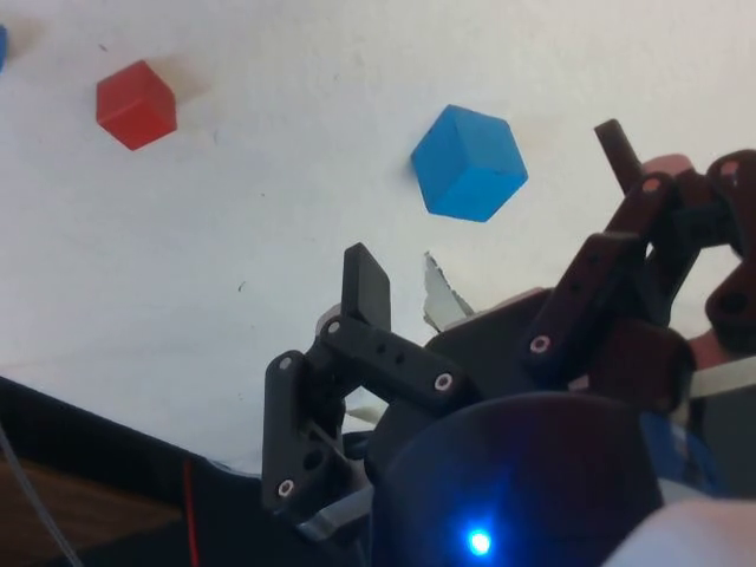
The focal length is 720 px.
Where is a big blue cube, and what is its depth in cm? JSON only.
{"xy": [468, 161], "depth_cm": 43.3}
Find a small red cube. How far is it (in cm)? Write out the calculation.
Location: (137, 104)
Opposite edges: (98, 125), (170, 89)
Size in the image = √((170 − 98)² + (125 − 89)²) = 80 px
True size ≈ 4.4 cm
Distance from the camera = focal length × true size / size in the image = 720 × 4.4 / 80 = 39.6 cm
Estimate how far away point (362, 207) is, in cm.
52.8
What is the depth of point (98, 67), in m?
0.379
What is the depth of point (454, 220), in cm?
56.8
